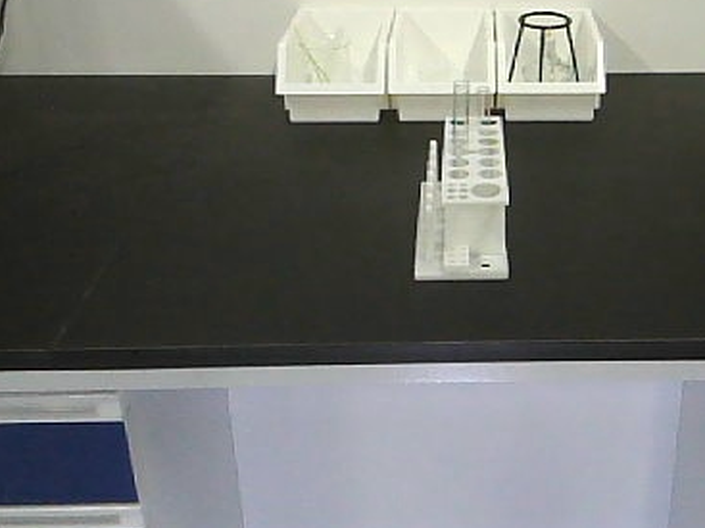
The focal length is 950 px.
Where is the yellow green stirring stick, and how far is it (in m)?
(312, 58), 1.435 m
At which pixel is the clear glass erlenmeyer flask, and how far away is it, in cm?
(542, 54), 146.0 cm
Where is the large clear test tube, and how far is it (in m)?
(460, 100), 1.350 m
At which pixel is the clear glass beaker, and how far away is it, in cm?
(329, 48), 149.7 cm
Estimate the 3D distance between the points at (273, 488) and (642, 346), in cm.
79.1
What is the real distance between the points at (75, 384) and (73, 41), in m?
0.794
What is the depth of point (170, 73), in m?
1.558
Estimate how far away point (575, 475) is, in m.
1.452
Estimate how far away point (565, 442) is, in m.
1.426
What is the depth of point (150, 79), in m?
1.562
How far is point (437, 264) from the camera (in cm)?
101.6
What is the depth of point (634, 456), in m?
1.449
